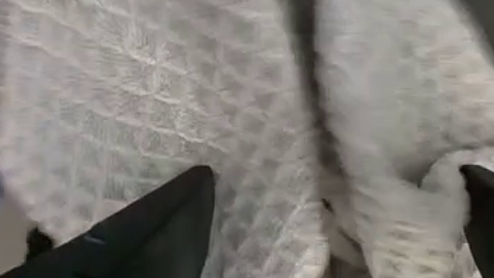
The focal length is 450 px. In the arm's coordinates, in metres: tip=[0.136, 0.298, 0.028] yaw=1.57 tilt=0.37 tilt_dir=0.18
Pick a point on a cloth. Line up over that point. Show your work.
Cloth: pixel (163, 18)
Where the gripper would land: (349, 193)
Error right in the picture ≈ -0.039 m
Error up in the picture ≈ 0.040 m
Picture right, in the arm's axes = (cos(yaw), sin(yaw)) = (cos(1.57), sin(1.57)) = (0.001, 1.000)
Picture up, in the arm's axes = (-sin(yaw), cos(yaw)) = (-1.000, 0.001)
Move = error right * picture right + error up * picture up = -0.039 * (0.001, 1.000) + 0.040 * (-1.000, 0.001) = (-0.040, -0.039) m
Target = tip + move = (0.136, 0.298) + (-0.040, -0.039) = (0.096, 0.259) m
Distance to move = sqrt((-0.040)^2 + (-0.039)^2) = 0.056 m
Already lined up (within 0.02 m)? 0.056 >= 0.02, so no
